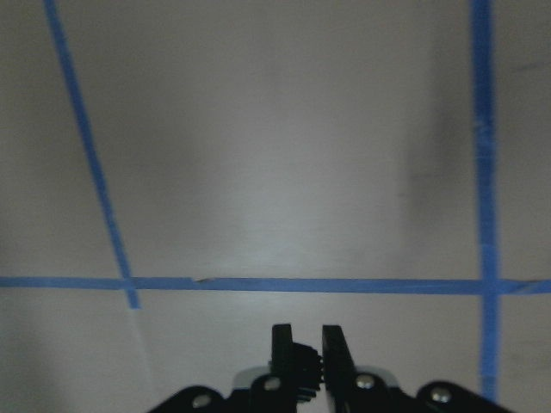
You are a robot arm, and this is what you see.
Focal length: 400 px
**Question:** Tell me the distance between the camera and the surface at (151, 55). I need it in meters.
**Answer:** ~0.243 meters

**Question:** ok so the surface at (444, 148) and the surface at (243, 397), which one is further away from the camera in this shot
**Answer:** the surface at (444, 148)

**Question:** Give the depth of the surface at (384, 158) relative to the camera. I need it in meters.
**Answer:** ~0.226 meters

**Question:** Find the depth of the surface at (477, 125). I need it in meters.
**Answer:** ~0.209 meters

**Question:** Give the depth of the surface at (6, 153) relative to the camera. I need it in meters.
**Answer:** ~0.297 meters

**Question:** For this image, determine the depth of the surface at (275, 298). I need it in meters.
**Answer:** ~0.275 meters

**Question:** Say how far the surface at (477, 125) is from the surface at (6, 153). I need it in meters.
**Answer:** ~0.319 meters

